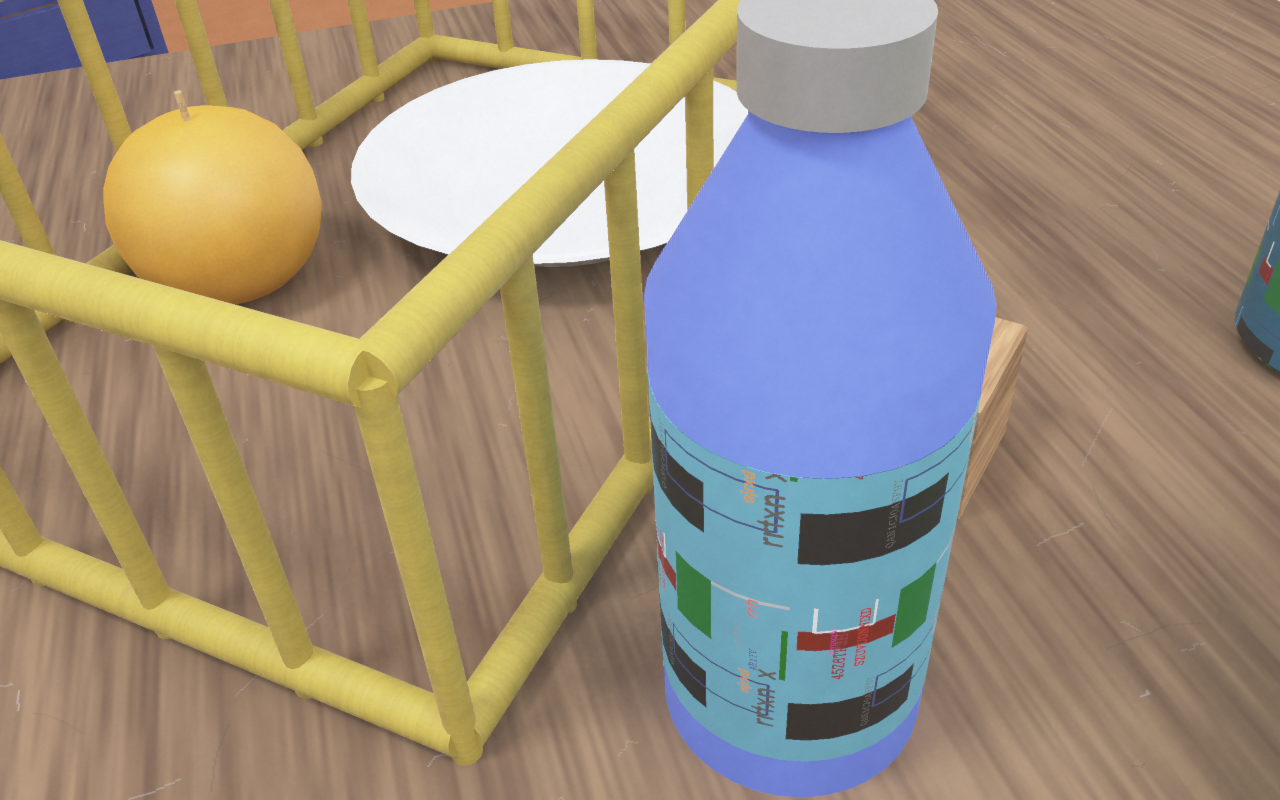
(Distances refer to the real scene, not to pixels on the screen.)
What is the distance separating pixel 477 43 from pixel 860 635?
429 millimetres

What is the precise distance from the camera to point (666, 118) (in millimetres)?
493

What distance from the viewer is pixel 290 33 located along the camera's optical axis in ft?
1.574

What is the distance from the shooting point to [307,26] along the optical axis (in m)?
2.658

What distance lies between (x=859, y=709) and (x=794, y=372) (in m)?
0.092

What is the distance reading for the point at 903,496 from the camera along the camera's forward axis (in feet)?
0.644

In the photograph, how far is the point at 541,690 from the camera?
0.281 metres

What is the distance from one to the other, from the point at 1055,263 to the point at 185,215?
0.308 m

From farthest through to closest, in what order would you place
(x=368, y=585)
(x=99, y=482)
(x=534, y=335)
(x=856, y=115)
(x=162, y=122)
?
(x=162, y=122)
(x=368, y=585)
(x=99, y=482)
(x=534, y=335)
(x=856, y=115)

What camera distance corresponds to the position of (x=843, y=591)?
209 mm

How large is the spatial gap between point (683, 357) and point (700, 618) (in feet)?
0.216

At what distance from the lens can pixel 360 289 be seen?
0.422 m

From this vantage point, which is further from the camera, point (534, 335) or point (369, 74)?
point (369, 74)

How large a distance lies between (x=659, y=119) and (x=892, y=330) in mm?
111

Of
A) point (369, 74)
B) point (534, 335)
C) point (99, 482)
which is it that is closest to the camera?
point (534, 335)

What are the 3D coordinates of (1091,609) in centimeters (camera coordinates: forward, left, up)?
(29.2, -11.8, -5.5)

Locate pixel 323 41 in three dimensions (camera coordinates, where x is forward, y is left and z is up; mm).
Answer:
(608, 172, 195)

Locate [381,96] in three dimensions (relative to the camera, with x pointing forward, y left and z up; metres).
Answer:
(0.546, 0.126, 0.148)

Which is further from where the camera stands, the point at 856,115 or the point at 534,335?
the point at 534,335

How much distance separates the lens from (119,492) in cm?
26.8

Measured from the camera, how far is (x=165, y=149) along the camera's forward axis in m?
0.374

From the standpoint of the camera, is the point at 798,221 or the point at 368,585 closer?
the point at 798,221

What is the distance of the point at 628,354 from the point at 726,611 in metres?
0.096
